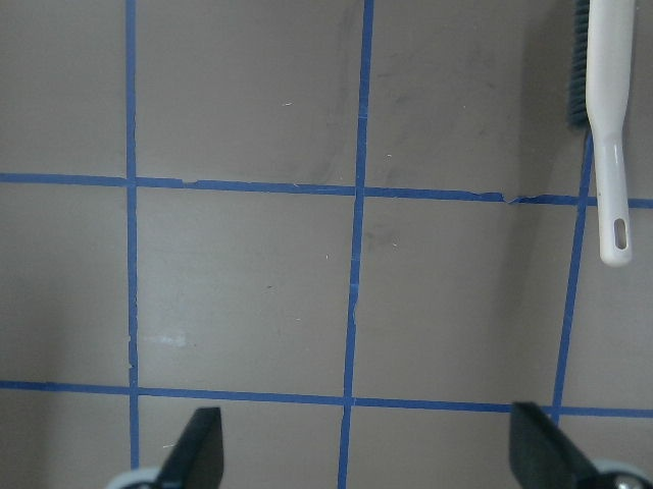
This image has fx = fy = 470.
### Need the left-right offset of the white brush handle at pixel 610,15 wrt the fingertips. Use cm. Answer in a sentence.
Centering the tool tip on the white brush handle at pixel 610,15 calls for a sideways translation of 23.9 centimeters right.

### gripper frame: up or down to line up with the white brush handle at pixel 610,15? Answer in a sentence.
To aim directly at the white brush handle at pixel 610,15, the end effector must shift, in its own frame, up.

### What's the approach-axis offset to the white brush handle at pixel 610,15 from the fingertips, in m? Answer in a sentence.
The approach depth from the fingertips to the white brush handle at pixel 610,15 is about 0.290 meters.

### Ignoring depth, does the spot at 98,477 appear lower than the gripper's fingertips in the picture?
Yes.

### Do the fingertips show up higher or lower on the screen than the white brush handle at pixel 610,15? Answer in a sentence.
In the picture, the fingertips appear lower than the white brush handle at pixel 610,15.

